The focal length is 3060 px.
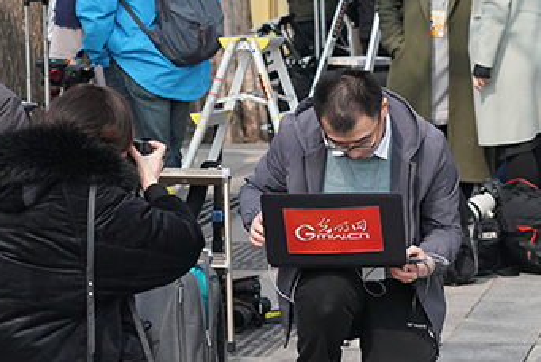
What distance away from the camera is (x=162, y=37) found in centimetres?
1388

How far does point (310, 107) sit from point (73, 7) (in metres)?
5.38

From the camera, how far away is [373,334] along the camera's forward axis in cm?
1009

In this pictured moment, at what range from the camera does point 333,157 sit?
10.1 m

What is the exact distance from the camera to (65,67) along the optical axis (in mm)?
14877

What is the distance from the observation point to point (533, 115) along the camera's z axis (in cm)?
1465

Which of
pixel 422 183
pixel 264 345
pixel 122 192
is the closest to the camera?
pixel 122 192

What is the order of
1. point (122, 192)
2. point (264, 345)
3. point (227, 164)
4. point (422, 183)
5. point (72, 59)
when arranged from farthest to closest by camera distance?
1. point (227, 164)
2. point (72, 59)
3. point (264, 345)
4. point (422, 183)
5. point (122, 192)

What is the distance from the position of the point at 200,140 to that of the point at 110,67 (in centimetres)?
248

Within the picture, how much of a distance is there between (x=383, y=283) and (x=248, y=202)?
52 cm

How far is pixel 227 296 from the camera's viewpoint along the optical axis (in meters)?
11.7

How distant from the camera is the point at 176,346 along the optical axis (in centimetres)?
1035

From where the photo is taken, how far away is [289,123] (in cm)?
1017

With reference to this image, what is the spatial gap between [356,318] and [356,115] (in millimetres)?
802

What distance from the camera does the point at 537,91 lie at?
582 inches

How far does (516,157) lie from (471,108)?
3.98ft

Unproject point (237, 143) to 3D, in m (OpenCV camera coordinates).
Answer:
(-0.25, -0.28, 22.83)

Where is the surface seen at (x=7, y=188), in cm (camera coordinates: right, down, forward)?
(-72, 2, 831)

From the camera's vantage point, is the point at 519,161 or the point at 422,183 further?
the point at 519,161

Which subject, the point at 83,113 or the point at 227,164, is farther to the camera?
the point at 227,164

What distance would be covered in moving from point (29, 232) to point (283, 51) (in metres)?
12.4

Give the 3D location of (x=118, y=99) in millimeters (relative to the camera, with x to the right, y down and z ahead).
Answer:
(-441, -237, 8859)

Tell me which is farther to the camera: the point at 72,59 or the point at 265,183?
the point at 72,59
